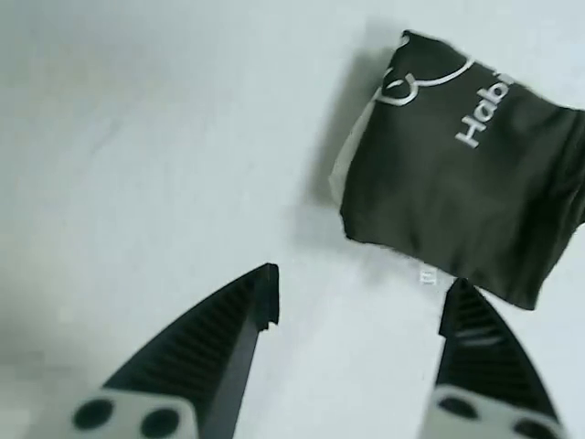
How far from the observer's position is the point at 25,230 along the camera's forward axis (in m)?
0.263

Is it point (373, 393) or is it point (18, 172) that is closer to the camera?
point (18, 172)

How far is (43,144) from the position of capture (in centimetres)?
26.5

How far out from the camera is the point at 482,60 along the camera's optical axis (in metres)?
0.332

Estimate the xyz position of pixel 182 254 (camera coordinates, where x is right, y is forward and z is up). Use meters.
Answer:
(-0.083, 0.283, -0.024)

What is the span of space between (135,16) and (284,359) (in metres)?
0.258

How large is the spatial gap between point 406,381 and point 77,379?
23.3 centimetres

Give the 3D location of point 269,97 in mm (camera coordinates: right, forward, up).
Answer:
(-24, 296, 88)

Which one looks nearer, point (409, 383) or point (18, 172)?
point (18, 172)

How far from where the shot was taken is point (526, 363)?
8.9 centimetres

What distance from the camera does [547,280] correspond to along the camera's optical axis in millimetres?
345

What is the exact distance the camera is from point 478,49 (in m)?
0.331

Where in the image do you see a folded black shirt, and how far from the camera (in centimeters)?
(467, 192), 28.6 centimeters

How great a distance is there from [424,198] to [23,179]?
0.852ft

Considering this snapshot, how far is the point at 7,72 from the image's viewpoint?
0.854 ft

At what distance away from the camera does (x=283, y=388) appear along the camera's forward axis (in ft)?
0.979

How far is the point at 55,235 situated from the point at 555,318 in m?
0.387
